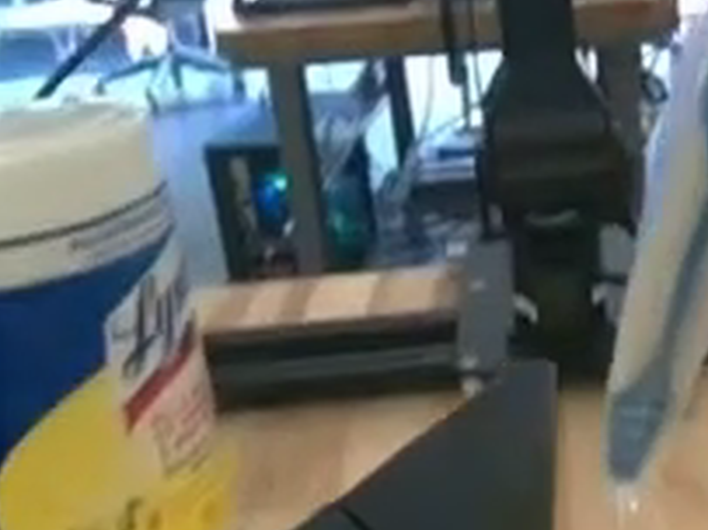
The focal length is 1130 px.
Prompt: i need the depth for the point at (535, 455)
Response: Roughly 8.6 centimetres.

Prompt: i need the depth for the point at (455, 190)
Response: Roughly 285.3 centimetres.

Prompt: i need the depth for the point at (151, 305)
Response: Roughly 50.5 centimetres.

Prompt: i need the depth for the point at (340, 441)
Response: Roughly 64.4 centimetres.

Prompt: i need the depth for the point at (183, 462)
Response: Roughly 53.2 centimetres.

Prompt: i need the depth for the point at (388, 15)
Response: Roughly 191.7 centimetres.

